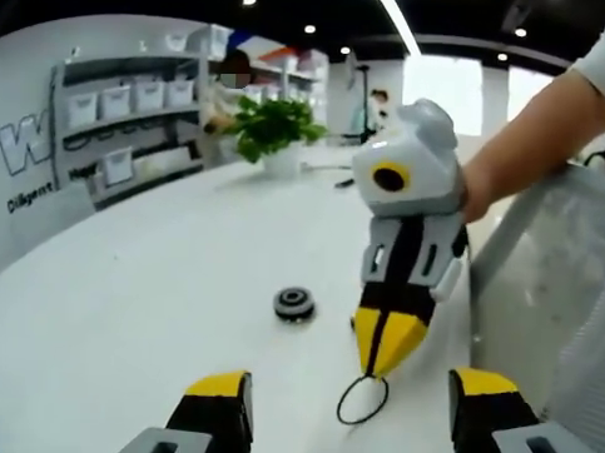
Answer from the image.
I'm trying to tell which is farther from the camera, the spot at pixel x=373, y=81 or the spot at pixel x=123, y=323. spot at pixel x=373, y=81
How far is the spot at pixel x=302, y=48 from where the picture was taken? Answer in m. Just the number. 4.009
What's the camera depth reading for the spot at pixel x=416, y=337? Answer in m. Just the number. 0.147
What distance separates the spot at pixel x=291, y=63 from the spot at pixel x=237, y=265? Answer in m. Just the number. 4.027
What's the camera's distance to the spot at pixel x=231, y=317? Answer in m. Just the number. 0.269
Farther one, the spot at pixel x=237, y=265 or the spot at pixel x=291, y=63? spot at pixel x=291, y=63
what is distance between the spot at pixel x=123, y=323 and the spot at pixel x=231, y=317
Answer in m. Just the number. 0.151
